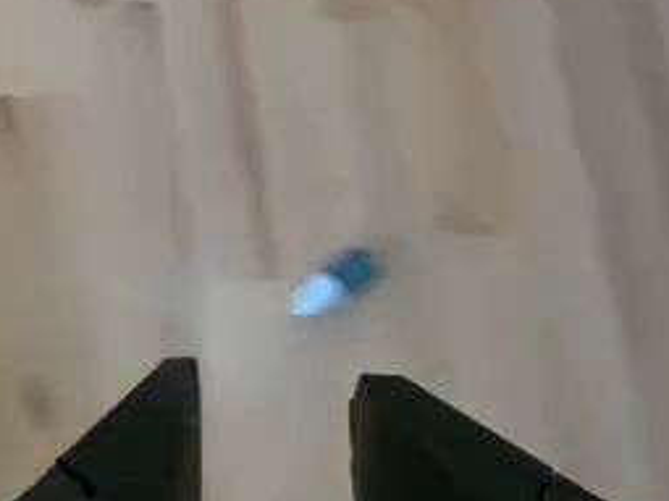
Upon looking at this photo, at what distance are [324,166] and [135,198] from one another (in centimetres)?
10.0

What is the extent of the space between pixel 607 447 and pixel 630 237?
115 mm

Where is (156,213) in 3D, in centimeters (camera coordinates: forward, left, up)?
(41.9, 9.0, 1.8)

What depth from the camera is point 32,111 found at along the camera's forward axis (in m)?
0.409

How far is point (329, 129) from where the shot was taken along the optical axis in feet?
1.488

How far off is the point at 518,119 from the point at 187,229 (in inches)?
7.65

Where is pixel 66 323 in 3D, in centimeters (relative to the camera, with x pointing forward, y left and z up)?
(39.7, 13.0, -3.6)

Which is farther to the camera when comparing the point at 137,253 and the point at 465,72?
the point at 465,72

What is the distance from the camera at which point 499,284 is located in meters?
0.466

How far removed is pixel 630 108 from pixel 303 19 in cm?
19.4

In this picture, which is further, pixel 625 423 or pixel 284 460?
pixel 625 423

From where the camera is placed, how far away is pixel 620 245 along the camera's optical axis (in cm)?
49.1

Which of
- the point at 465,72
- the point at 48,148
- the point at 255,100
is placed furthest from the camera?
the point at 465,72

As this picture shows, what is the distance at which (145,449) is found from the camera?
0.250ft

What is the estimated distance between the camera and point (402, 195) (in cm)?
45.9

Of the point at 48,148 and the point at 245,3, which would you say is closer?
the point at 48,148

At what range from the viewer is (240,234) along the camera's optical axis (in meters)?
0.430

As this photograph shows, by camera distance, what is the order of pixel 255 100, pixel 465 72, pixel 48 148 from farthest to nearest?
pixel 465 72 > pixel 255 100 > pixel 48 148

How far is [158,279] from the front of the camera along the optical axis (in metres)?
0.414

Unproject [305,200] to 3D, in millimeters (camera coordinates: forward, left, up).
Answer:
(443, 16, 26)

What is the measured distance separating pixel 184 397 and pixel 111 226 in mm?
335

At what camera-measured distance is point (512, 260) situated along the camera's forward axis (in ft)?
1.545

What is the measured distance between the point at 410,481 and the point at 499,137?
1.353 ft
